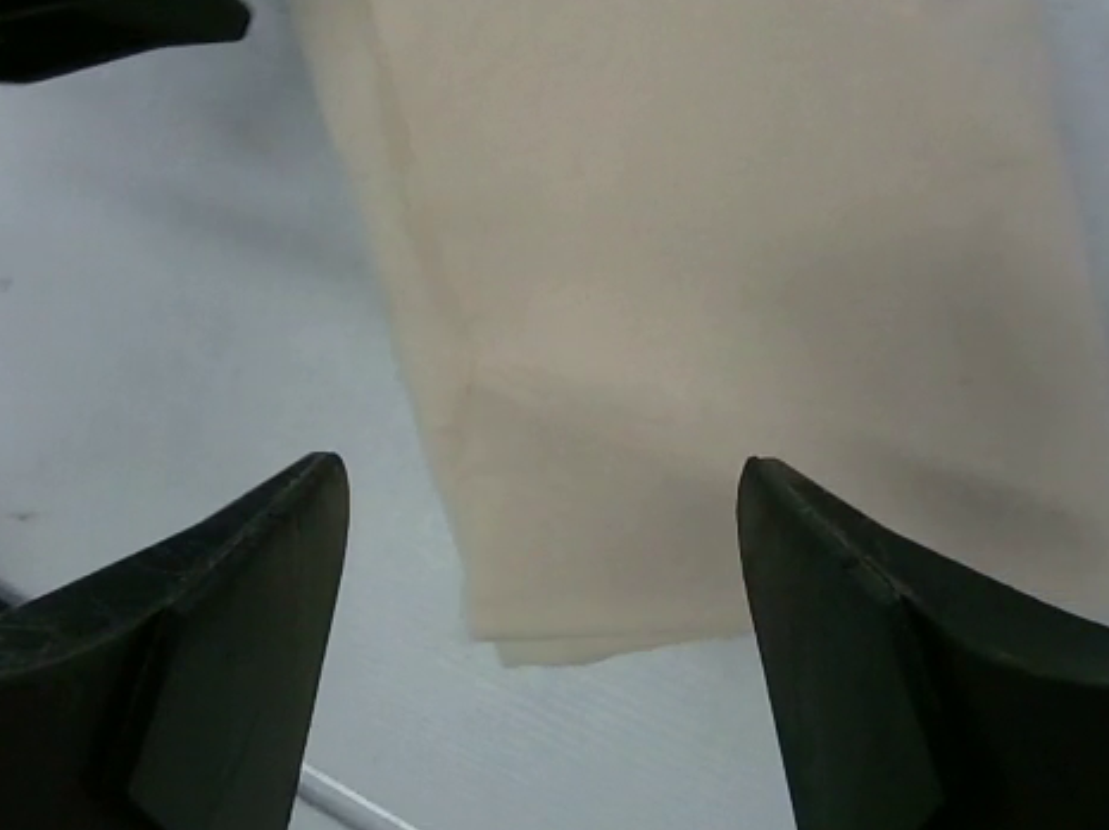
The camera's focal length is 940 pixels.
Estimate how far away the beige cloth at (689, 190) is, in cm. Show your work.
Real size ~ 22.1 cm
Edge pixels: (379, 260), (1048, 111)
Apparent size = sqrt((1048 - 379)**2 + (260 - 111)**2) = 685 px
Distance from the camera = focal length * real size / apparent size = 940 * 22.1 / 685 = 30.3 cm
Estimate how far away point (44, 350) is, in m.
0.410
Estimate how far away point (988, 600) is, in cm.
8.6
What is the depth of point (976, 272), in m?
0.275
